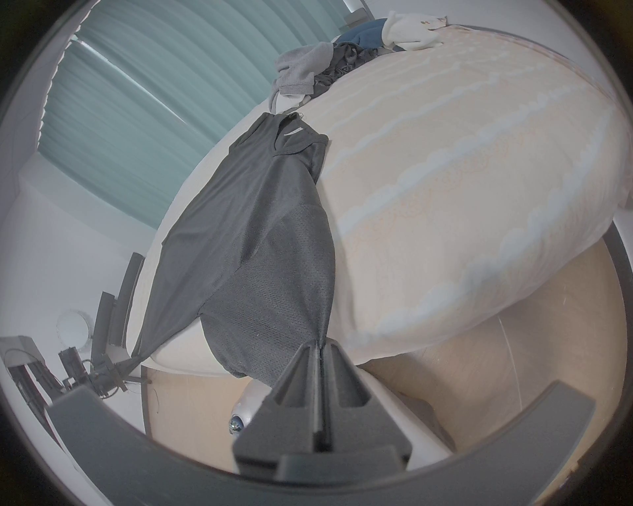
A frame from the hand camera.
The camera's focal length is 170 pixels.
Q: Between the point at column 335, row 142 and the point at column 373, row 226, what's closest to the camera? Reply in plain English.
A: Looks like the point at column 373, row 226.
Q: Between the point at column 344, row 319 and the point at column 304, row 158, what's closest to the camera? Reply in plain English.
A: Looks like the point at column 344, row 319.
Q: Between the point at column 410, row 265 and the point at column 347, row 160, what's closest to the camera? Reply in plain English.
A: Looks like the point at column 410, row 265.
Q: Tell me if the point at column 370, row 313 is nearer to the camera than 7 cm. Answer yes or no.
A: No
